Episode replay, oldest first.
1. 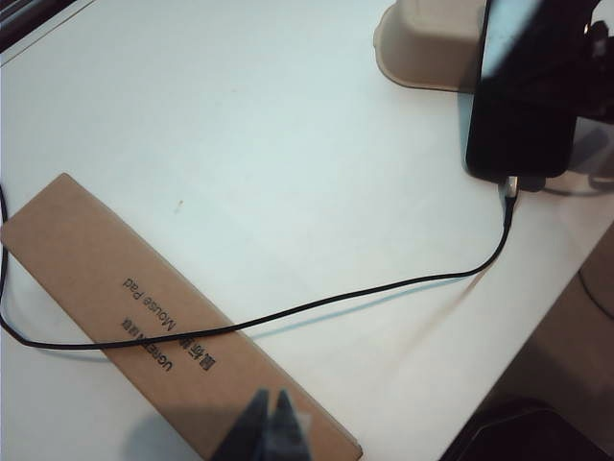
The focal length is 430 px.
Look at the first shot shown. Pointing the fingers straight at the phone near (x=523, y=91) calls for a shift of 18.2 cm to the right and 0.4 cm up.
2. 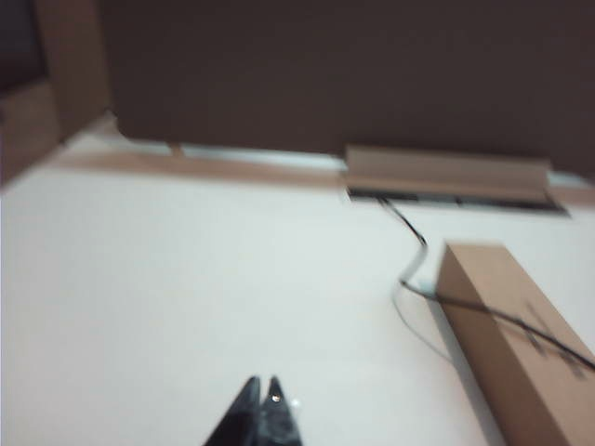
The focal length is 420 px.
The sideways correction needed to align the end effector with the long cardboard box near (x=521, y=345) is 17.7 cm to the right.
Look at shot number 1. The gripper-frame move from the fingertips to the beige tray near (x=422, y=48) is 10.5 cm to the right, 3.1 cm up and 37.4 cm forward.
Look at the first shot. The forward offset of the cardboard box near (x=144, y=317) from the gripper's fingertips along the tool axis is 16.2 cm.
